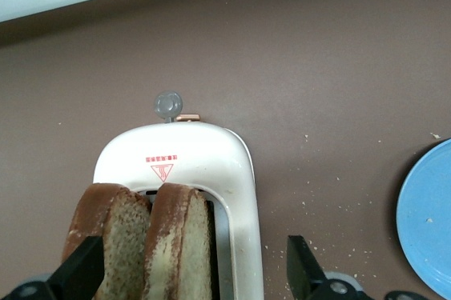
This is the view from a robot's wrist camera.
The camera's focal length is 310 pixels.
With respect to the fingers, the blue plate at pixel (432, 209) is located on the right.
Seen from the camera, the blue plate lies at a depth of 36.1 centimeters.
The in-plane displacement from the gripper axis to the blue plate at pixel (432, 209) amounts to 26.5 centimeters right and 5.4 centimeters down.
